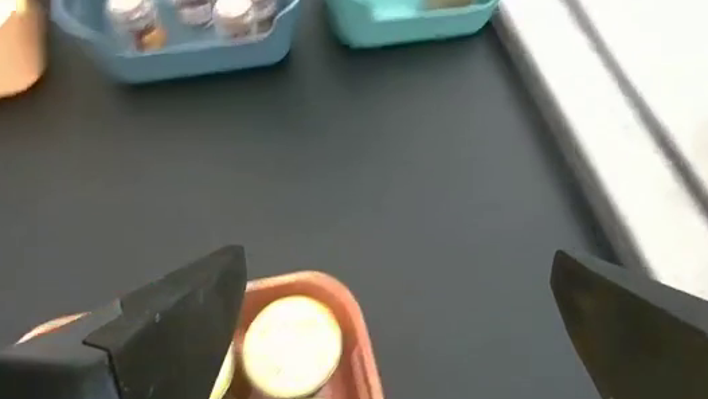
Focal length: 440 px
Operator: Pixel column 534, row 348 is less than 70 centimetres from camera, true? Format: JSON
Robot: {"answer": true}
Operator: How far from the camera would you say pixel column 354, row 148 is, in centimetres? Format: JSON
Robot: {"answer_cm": 42}
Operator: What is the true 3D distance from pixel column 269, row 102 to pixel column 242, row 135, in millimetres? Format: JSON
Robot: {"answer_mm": 46}
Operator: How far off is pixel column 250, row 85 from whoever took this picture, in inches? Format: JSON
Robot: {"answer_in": 17}
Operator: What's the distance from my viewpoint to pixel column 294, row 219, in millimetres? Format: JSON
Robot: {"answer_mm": 379}
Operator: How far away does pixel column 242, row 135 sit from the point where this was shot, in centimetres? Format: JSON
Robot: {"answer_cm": 41}
